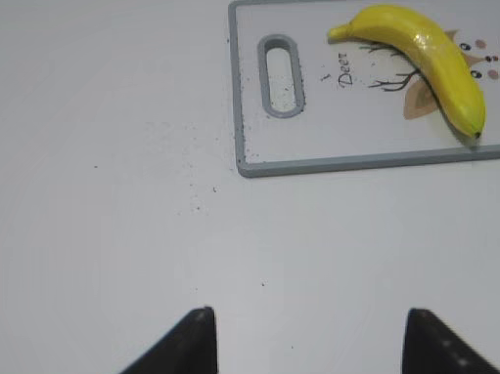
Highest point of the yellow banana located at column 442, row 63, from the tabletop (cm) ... 4.0
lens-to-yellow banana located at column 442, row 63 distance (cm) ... 43.7
